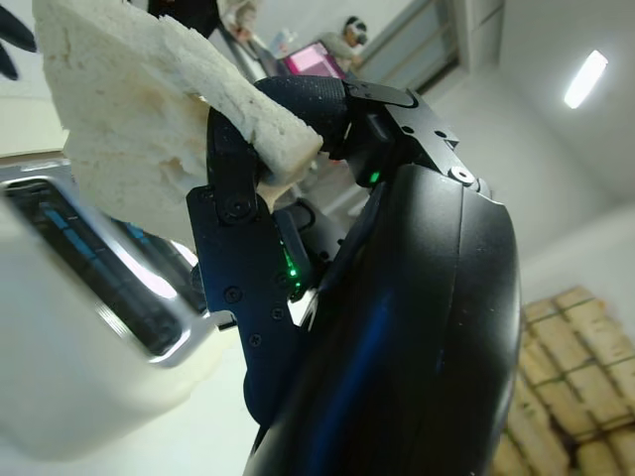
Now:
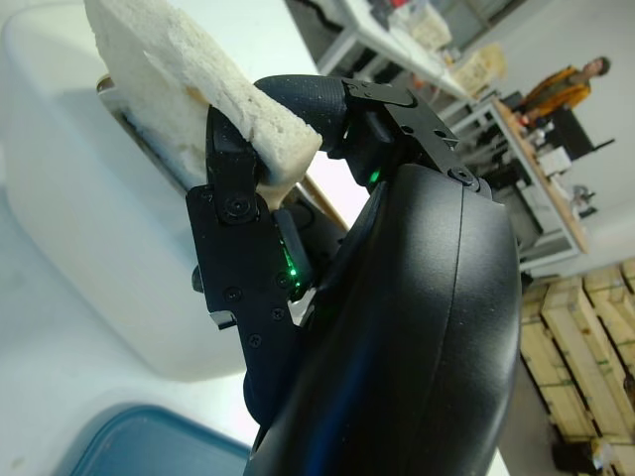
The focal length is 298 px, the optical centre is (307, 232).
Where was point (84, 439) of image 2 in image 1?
out of view
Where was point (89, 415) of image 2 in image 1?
out of view
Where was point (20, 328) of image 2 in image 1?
out of view
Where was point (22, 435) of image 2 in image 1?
out of view
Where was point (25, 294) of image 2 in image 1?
out of view
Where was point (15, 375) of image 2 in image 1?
out of view
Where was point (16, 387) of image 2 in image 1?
out of view
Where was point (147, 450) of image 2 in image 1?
out of view
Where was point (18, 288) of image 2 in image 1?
out of view
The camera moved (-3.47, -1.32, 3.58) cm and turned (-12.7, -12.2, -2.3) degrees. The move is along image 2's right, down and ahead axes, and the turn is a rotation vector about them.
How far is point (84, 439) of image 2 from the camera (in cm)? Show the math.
In image 1: out of view, so can't triangulate
Depth by eye ≈ 20.4 cm
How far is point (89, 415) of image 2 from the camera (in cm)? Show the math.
In image 1: out of view, so can't triangulate
Depth by eye ≈ 21.1 cm
